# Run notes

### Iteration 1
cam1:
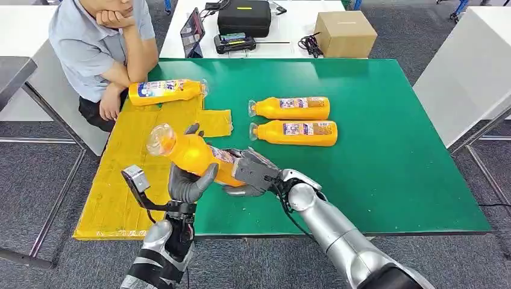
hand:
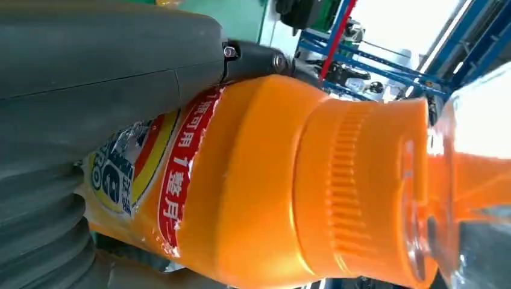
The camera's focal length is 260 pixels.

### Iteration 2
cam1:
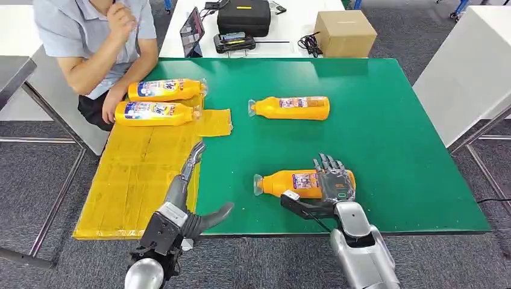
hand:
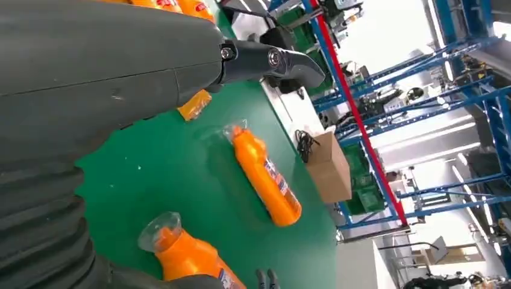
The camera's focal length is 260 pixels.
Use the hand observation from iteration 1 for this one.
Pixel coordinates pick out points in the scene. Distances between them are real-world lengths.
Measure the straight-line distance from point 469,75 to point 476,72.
roughly 6 cm
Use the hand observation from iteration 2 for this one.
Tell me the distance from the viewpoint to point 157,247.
roughly 33 cm
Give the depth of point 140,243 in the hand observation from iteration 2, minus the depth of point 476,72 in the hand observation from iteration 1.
-158 cm
